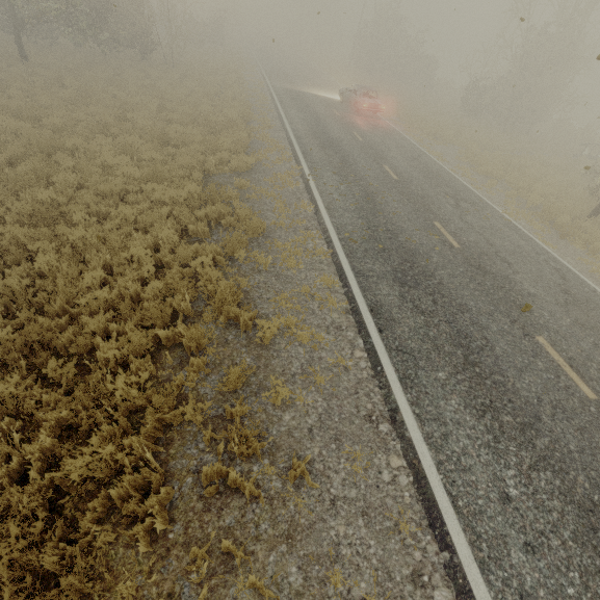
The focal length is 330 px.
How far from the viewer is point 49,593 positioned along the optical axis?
321cm

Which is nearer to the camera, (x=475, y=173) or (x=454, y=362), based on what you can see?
(x=454, y=362)

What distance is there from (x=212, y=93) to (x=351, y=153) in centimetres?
1117

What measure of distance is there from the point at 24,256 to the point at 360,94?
70.4ft

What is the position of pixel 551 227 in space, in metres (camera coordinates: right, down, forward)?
(9.65, -2.79, 12.67)

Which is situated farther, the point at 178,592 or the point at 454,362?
the point at 454,362

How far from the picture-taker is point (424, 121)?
22.5 metres

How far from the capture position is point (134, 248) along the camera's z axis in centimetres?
705

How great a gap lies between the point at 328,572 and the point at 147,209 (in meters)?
8.77

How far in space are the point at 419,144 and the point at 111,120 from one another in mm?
15777

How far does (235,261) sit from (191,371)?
3.31 meters

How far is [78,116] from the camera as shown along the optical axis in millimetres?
13620

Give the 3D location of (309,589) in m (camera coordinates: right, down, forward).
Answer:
(0.10, 3.15, 3.64)

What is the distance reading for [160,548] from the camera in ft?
12.3

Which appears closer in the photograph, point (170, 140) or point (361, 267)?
point (361, 267)

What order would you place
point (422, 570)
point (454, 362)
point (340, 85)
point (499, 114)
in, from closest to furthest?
point (422, 570)
point (454, 362)
point (499, 114)
point (340, 85)

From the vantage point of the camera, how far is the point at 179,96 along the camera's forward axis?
1841 centimetres

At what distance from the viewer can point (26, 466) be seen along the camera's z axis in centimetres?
398

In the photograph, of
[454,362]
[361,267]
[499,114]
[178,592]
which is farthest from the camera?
[499,114]

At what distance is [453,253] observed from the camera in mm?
9303

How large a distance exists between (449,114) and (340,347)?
30.2m

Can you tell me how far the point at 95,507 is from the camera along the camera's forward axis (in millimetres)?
3994

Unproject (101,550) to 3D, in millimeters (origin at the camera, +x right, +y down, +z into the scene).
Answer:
(-2126, 2685, 3594)
